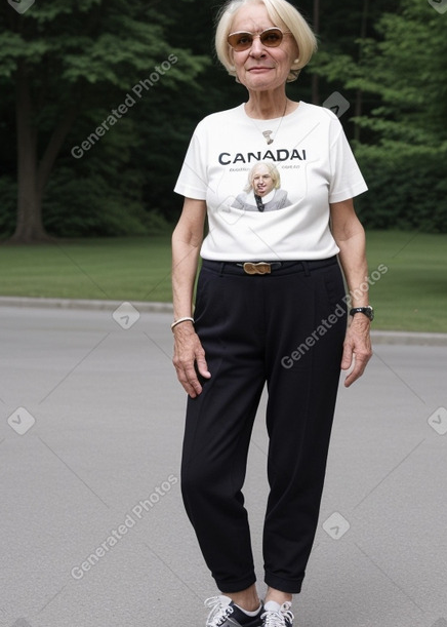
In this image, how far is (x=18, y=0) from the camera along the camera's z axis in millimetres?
33685

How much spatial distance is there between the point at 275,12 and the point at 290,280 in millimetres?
841

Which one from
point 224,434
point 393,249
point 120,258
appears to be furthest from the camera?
point 393,249

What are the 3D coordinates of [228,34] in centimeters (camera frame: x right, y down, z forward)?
(1, -90, 400)

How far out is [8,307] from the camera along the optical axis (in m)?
18.1

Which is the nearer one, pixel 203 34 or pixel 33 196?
pixel 33 196

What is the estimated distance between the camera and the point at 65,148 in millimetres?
45141

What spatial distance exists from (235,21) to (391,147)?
16.8m

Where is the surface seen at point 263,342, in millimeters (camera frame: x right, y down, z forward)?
(128, 91, 3930)

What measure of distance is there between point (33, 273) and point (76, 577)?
19.9m

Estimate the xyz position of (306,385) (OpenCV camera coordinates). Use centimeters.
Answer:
(26, 23, 395)

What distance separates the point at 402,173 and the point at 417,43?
30.5 meters

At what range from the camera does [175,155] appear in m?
50.1

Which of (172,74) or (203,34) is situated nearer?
(172,74)

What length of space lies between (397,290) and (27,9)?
18.2 meters

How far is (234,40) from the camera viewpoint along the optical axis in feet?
13.0

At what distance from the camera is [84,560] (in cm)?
505

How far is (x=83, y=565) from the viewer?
4.98 meters

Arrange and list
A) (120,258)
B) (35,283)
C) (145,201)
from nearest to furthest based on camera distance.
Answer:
1. (35,283)
2. (120,258)
3. (145,201)

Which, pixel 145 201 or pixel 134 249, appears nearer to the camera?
pixel 134 249

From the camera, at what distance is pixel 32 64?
37996 mm

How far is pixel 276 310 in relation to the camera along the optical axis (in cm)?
389

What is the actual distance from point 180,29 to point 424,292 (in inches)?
1302
